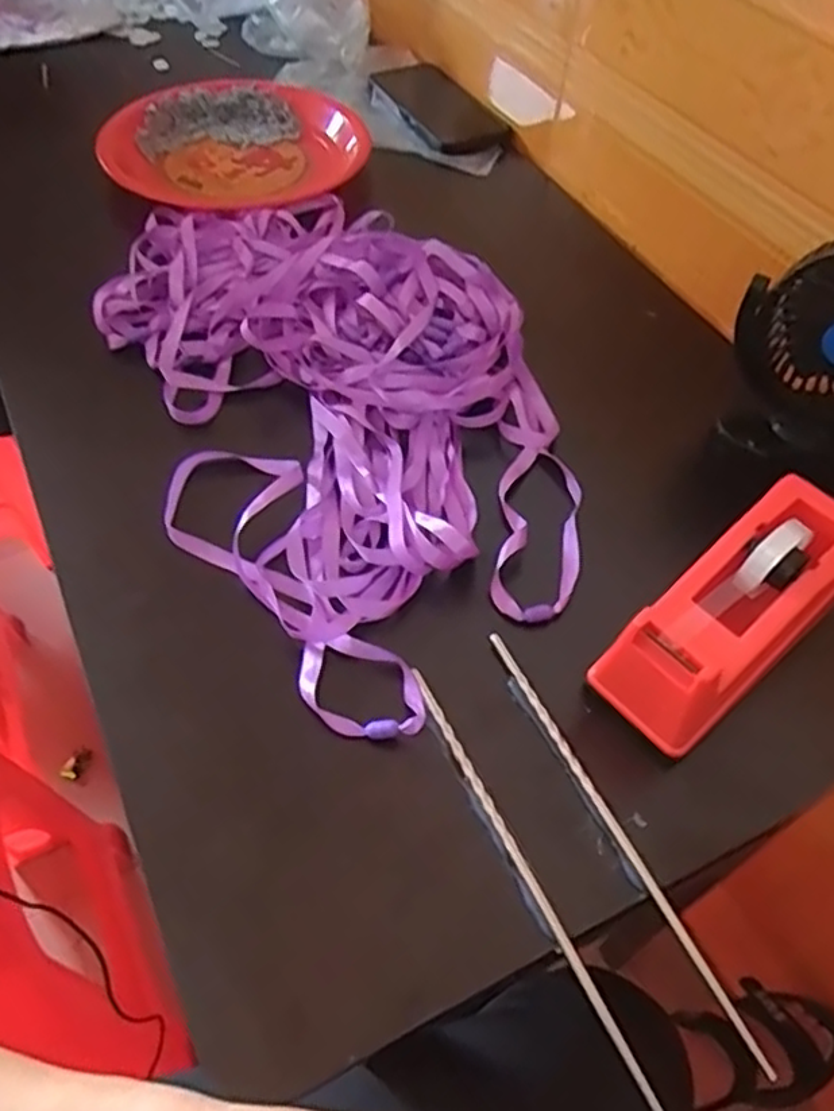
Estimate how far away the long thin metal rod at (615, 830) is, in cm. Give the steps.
Edge pixels: (490, 635), (776, 1082)
Real span ≈ 24.7 cm
Span in pixels = sqrt((776 - 490)^2 + (1082 - 635)^2) = 531 px
Focal length ≈ 820 px
Distance = focal length * real span / span in pixels = 820 * 24.7 / 531 = 38.1 cm
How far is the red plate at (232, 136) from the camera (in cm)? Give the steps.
Edge pixels: (94, 144), (370, 144)
Real span ≈ 25.3 cm
Span in pixels = 370 - 94 = 276 px
Distance = focal length * real span / span in pixels = 820 * 25.3 / 276 = 75.2 cm
